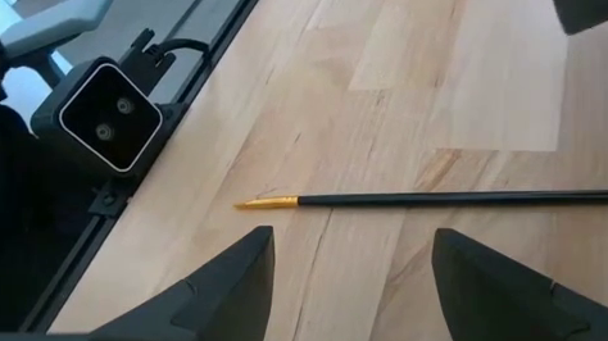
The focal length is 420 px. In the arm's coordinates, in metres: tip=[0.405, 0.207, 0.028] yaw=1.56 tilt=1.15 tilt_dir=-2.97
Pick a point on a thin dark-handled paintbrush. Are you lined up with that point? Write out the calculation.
Thin dark-handled paintbrush: at (602, 196)
Where the gripper would land if lowered straight down: (391, 320)
Error right in the image: about 0.070 m
Error up in the image: about 0.025 m
Image right, in the arm's axes = (cos(yaw), sin(yaw)) = (cos(1.56), sin(1.56)) = (0.011, 1.000)
Image up, in the arm's axes = (-sin(yaw), cos(yaw)) = (-1.000, 0.011)
Move = error right * image right + error up * image up = 0.070 * (0.011, 1.000) + 0.025 * (-1.000, 0.011) = (-0.024, 0.070) m
Target = tip + move = (0.405, 0.207) + (-0.024, 0.070) = (0.381, 0.277) m
Distance to move = sqrt((-0.024)^2 + 0.070^2) = 0.074 m
Lined up (within 0.02 m)? 0.074 >= 0.02, so no
